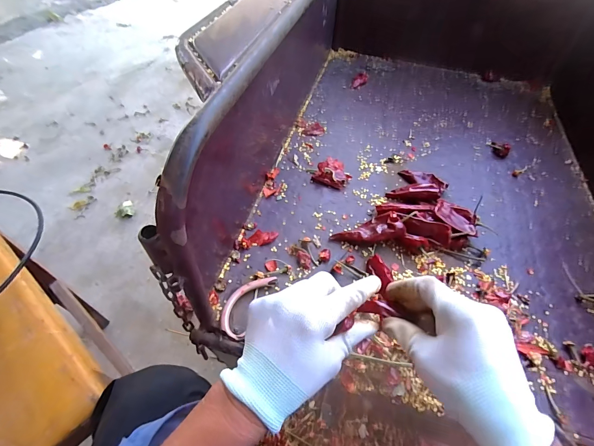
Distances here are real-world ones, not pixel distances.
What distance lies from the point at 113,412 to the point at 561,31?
39.01 inches

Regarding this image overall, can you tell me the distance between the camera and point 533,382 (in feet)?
1.140

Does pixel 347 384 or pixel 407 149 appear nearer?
pixel 347 384

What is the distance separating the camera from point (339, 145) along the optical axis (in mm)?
587

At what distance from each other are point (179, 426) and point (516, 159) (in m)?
0.667

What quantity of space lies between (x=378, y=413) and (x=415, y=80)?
742 millimetres

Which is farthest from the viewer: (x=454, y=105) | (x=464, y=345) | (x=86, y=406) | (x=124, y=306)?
(x=124, y=306)

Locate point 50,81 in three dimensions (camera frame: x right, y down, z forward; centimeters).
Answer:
(-106.6, -61.0, 136.0)

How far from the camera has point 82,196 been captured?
100.7cm

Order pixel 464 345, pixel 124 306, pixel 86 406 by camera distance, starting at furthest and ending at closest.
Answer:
pixel 124 306 > pixel 86 406 > pixel 464 345

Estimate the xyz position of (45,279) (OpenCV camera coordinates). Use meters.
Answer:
(-0.463, 0.103, 0.580)

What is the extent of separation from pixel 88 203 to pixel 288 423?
87.5 cm

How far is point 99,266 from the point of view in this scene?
91.2cm

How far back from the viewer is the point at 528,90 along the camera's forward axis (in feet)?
2.411

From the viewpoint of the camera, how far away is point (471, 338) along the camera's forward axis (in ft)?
0.748

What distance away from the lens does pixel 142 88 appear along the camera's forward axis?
1344 mm

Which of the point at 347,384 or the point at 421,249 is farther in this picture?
the point at 421,249

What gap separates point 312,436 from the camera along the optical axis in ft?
1.913

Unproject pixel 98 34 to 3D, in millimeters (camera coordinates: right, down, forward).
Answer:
(-1026, -971, 1626)

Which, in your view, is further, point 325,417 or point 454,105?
point 454,105

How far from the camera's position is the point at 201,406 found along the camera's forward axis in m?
0.255

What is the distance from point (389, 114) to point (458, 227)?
31.4 centimetres

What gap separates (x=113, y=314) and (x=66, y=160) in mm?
629
